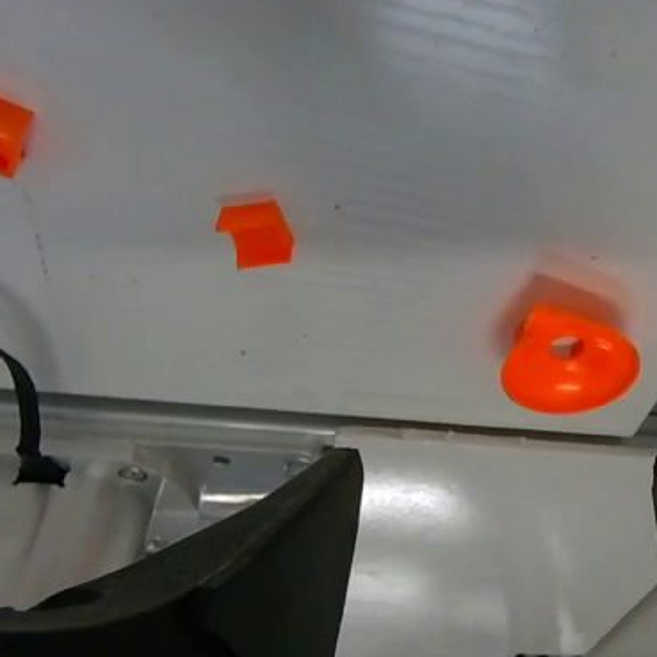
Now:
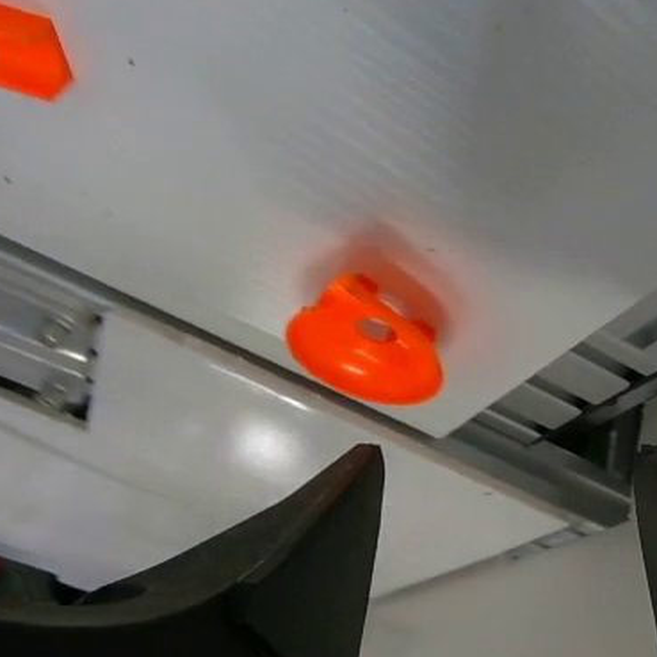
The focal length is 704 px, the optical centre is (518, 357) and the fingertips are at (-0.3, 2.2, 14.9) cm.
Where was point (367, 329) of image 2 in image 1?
[557, 353]
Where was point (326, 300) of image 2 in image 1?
[524, 339]
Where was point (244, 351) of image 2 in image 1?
[451, 425]
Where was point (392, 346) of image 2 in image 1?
[588, 353]
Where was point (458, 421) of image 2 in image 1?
[645, 412]
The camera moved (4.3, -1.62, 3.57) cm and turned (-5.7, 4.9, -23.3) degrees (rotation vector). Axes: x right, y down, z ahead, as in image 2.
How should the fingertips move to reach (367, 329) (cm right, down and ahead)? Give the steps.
In image 1: (557, 353)
Lens distortion: small
Corrected for the turn = (557, 353) rotated by (5.7, -4.9, 23.3) degrees = (511, 288)
Disparity in x = 511 - 367 = 144 px
Pixels from centre = 511 - 518 = -7 px
Depth = (focal length * move right - pixels from centre * move ahead) / disparity = (704 * 4.3 - (-7) * 3.57) / 144 = (3027.2 - (-24.99)) / 144 = 3052.19 / 144 = 21.2 cm
Right of the camera = (x - centre x) * depth / focal length = (367 - 518) * 21.2 / 704 = -4.5 cm
Down from the camera = (y - centre y) * depth / focal length = (329 - 357) * 21.2 / 704 = -0.8 cm
Offset = (right, down, depth) - fingertips = (-4.5, -0.8, 21.2) - (-0.3, 2.2, 14.9) = (-4.2, -3.0, 6.3) cm
Between the fingers? no
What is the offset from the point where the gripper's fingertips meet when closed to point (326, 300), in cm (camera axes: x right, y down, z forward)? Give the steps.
In image 1: (524, 339)
Lens distortion: small
Corrected for the turn = (524, 339) rotated by (5.7, -4.9, 23.3) degrees = (486, 262)
Disparity in x = 486 - 326 = 160 px
Pixels from centre = 486 - 518 = -32 px
Depth = (focal length * move right - pixels from centre * move ahead) / disparity = (704 * 4.3 - (-32) * 3.57) / 160 = (3027.2 - (-114.24)) / 160 = 3141.44 / 160 = 19.6 cm
Right of the camera = (x - centre x) * depth / focal length = (326 - 518) * 19.6 / 704 = -5.3 cm
Down from the camera = (y - centre y) * depth / focal length = (300 - 357) * 19.6 / 704 = -1.6 cm
Offset = (right, down, depth) - fingertips = (-5.3, -1.6, 19.6) - (-0.3, 2.2, 14.9) = (-5.0, -3.8, 4.7) cm
Between the fingers? no
